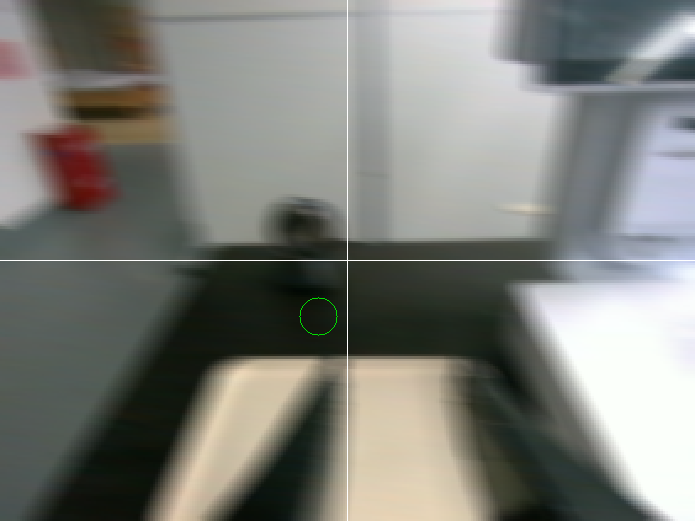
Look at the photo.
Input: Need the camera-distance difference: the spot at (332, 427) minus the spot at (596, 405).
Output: roughly -251 mm
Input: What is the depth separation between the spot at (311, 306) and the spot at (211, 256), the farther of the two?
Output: roughly 128 mm
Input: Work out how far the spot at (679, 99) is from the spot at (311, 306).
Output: roughly 478 mm
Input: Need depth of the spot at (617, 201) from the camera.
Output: roughly 478 mm
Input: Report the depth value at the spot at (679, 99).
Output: roughly 428 mm
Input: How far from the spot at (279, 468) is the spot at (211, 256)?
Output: roughly 717 mm
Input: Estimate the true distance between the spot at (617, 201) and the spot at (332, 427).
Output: roughly 499 mm
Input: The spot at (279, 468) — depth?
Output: roughly 67 mm
